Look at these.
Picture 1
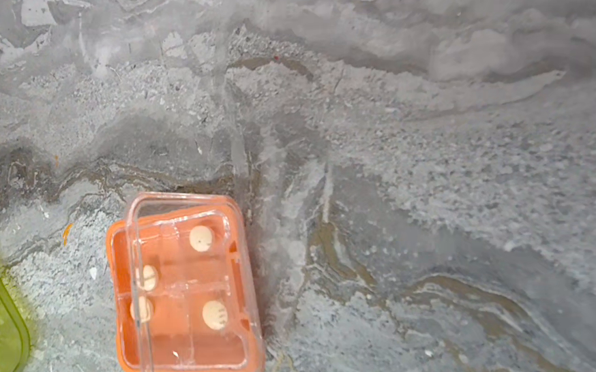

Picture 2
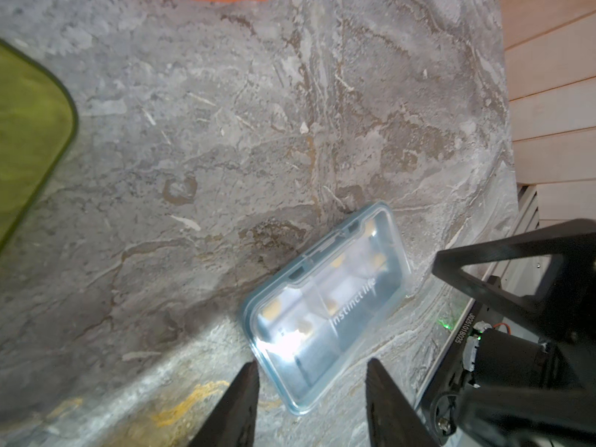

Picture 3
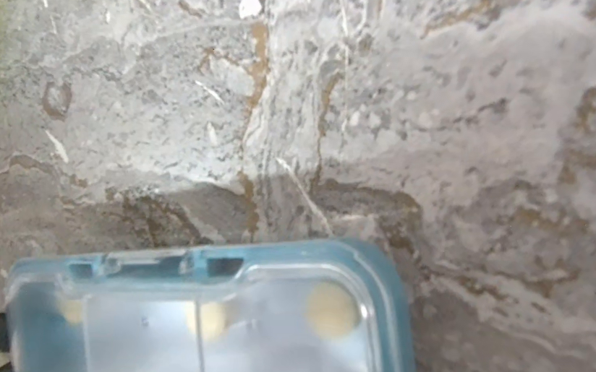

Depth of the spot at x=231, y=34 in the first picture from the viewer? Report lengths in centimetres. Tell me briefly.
Close to 22.4cm.
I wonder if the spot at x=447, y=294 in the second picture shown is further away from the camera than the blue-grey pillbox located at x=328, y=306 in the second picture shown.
Yep.
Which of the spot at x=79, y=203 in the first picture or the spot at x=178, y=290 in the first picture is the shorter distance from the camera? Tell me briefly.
Closer: the spot at x=178, y=290 in the first picture
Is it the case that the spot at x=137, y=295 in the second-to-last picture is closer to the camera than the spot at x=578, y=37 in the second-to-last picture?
Yep.
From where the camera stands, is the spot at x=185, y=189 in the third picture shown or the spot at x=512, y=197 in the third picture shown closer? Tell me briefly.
The spot at x=512, y=197 in the third picture shown, it seems.
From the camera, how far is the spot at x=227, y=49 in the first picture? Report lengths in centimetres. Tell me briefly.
Maybe 22.4cm.
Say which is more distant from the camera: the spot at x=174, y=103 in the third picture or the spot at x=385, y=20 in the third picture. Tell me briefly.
The spot at x=174, y=103 in the third picture lies farther out.
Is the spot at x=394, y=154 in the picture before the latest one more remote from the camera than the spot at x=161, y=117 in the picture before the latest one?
Yep.
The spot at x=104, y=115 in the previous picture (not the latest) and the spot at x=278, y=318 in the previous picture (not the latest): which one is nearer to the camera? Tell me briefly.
The spot at x=104, y=115 in the previous picture (not the latest), by the look of it.
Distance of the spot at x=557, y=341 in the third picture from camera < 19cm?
Yep.
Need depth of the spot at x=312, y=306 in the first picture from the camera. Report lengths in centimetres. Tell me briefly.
That's 20.8cm.
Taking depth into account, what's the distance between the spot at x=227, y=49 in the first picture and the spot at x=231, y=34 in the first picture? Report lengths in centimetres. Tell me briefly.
I get 0.7cm.
